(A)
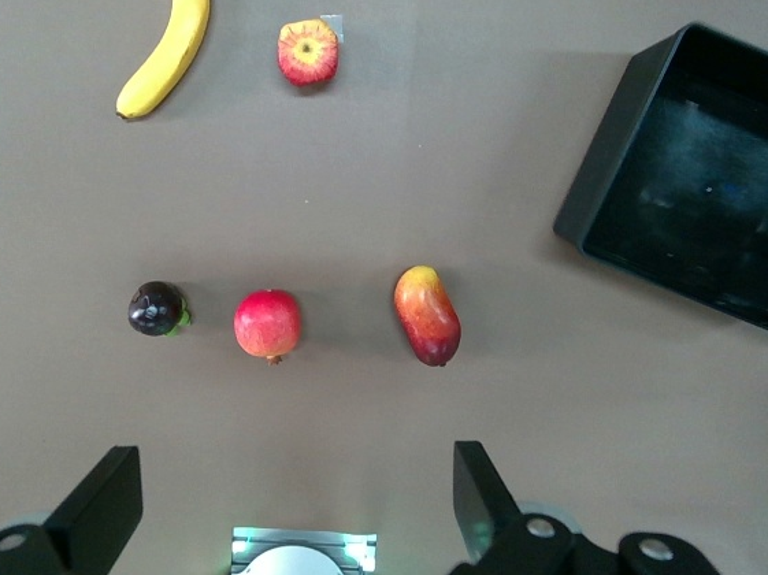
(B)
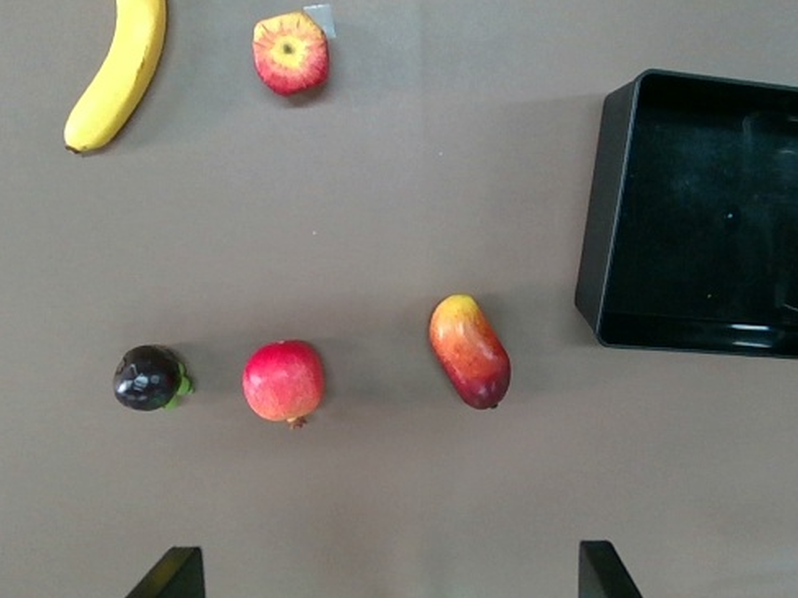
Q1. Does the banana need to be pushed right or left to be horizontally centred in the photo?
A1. right

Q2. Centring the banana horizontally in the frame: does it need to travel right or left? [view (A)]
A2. right

